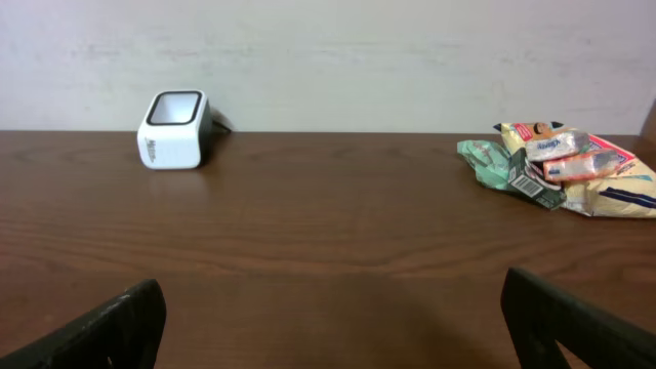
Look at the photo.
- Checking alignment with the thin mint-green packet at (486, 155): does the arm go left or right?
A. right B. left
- A
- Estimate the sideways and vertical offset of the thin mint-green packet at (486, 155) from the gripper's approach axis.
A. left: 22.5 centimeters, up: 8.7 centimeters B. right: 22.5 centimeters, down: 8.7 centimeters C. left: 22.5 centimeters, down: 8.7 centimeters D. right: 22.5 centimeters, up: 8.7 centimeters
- B
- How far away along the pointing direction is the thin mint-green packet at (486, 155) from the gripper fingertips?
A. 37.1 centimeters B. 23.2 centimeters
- A
